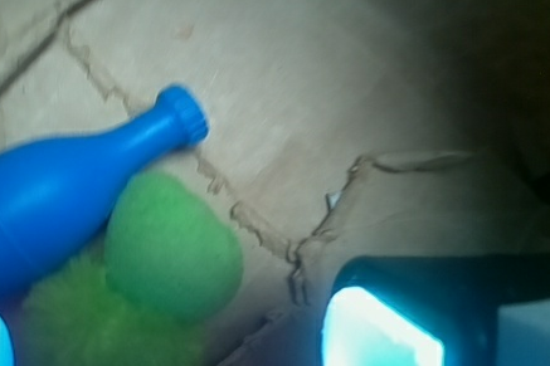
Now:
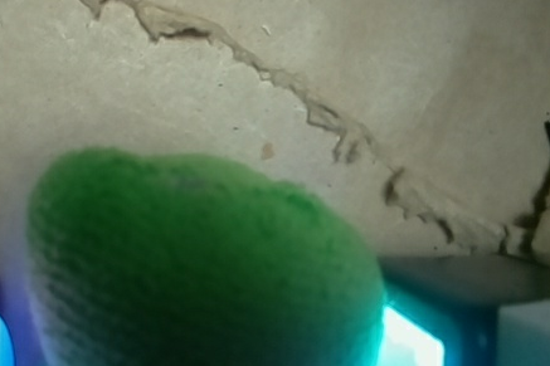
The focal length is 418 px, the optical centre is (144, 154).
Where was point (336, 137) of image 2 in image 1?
[210, 180]
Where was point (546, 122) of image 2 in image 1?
[326, 194]
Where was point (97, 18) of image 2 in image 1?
[105, 100]
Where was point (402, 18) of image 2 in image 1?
[254, 127]
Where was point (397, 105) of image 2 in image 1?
[243, 169]
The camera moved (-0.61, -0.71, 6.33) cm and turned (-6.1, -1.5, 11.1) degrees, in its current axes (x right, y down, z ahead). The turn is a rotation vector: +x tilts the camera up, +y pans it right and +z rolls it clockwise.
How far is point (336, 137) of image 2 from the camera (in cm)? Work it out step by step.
Same point in image 1: (210, 180)
Lens distortion: small
Corrected for the turn = (210, 180) rotated by (6.1, 1.5, -11.1) degrees = (221, 121)
Parallax in x = 221 - 336 = -115 px
Pixels from centre = 221 - 144 = 77 px
Depth = (focal length * move right - pixels from centre * move ahead) / parallax = (418 * (-0.61) - 77 * 6.33) / (-115) = (-254.98 - 487.41) / (-115) = -742.39 / (-115) = 6.5 cm
